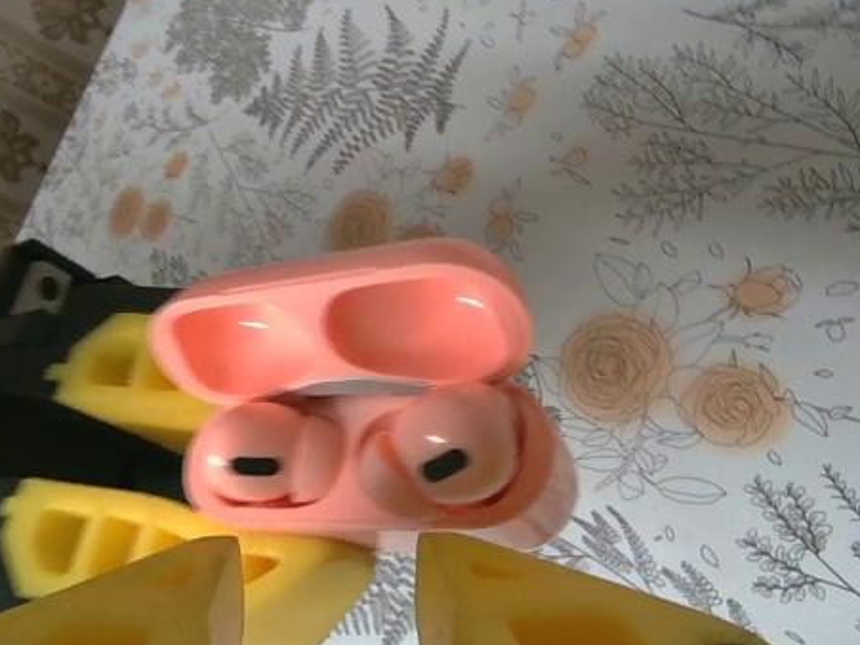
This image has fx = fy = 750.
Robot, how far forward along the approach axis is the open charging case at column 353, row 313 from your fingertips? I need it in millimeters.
25
